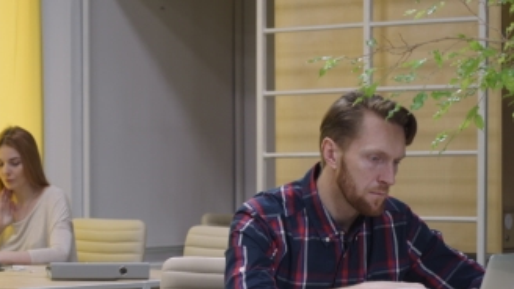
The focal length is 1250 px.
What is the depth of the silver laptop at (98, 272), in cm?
427.0
